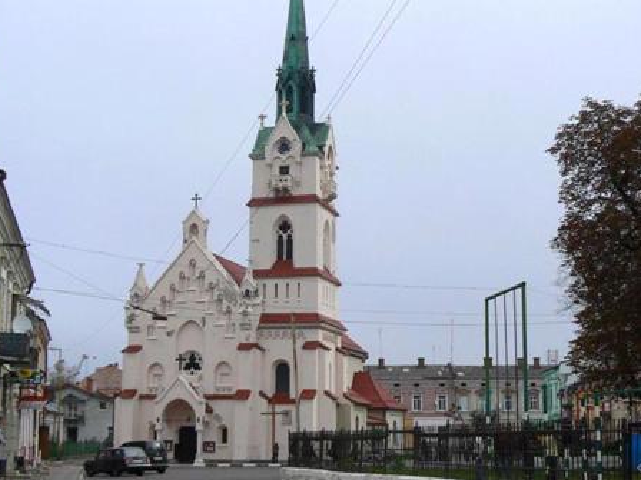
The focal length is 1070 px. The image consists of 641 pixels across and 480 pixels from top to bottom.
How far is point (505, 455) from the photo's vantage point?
20.0m

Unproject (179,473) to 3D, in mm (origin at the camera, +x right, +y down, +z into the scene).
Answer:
(-7170, 11901, 54182)

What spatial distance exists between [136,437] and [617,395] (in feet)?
207

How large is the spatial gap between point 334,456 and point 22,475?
14057 mm

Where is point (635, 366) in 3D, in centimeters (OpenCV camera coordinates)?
(1038, 417, 3530)

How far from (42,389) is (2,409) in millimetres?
3033

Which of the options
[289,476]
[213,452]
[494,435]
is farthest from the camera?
[213,452]

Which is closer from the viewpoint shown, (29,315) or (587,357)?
(587,357)

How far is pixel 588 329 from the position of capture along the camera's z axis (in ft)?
120

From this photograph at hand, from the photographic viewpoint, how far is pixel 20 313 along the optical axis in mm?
42331

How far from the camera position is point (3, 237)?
35.0m

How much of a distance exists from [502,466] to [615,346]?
53.7ft

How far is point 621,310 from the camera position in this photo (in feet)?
114

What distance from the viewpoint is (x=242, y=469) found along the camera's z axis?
209 ft

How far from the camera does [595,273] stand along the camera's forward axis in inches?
1418

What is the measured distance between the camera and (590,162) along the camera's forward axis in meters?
37.3

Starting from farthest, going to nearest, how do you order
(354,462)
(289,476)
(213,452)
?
(213,452), (289,476), (354,462)

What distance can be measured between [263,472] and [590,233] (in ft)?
89.8

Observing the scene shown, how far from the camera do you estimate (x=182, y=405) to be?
79168 millimetres

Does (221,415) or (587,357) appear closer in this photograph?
(587,357)

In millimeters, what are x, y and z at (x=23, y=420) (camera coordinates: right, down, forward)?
(-12943, 7891, 46357)

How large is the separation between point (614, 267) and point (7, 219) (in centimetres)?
1986

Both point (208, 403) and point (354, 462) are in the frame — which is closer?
point (354, 462)
